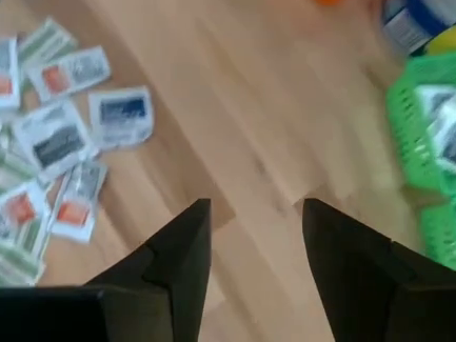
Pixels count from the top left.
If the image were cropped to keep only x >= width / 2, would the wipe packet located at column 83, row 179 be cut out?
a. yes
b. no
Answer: a
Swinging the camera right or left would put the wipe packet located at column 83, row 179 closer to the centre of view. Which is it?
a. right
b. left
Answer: b
